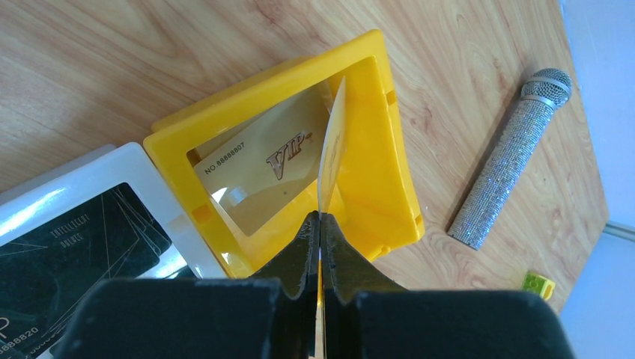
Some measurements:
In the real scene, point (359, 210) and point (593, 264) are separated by 0.935 m, point to point.
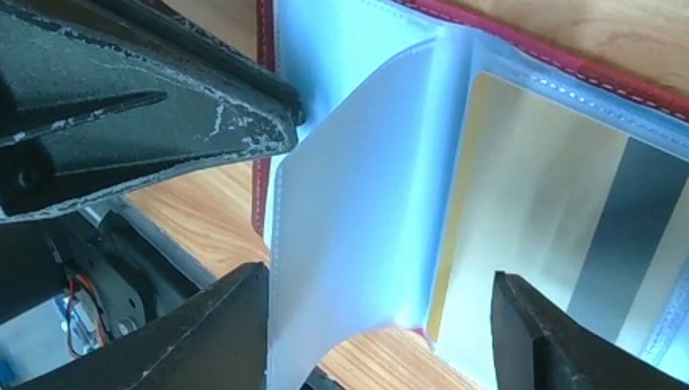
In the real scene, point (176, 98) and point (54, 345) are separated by 0.464 m, point to point.
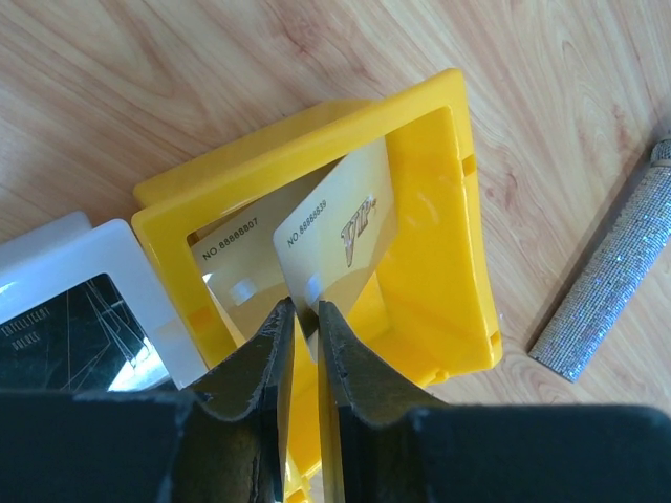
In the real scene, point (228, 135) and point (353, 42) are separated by 0.077 m, point to point.
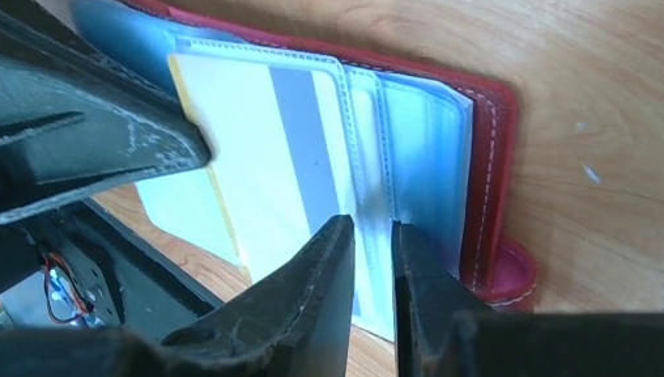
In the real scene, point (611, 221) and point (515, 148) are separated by 0.025 m, point to point.
